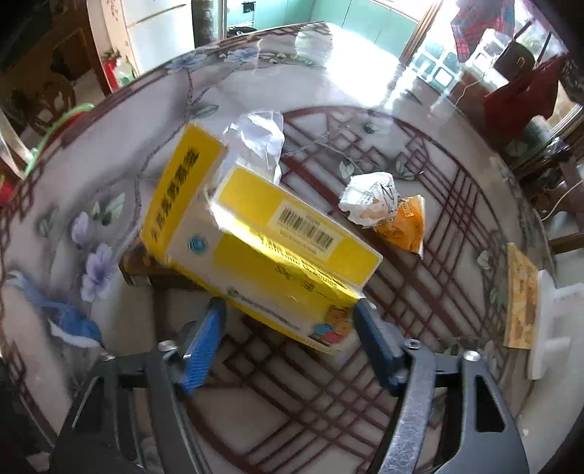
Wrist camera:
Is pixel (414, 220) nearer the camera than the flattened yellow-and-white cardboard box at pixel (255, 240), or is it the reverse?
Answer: Closer: the flattened yellow-and-white cardboard box at pixel (255, 240)
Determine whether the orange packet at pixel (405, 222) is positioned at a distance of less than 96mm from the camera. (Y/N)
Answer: N
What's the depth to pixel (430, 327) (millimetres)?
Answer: Approximately 161mm.
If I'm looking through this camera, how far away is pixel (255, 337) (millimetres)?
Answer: Close to 141mm.
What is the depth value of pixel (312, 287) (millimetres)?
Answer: It's roughly 106mm from the lens.
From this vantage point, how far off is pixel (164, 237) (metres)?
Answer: 0.098m from the camera.
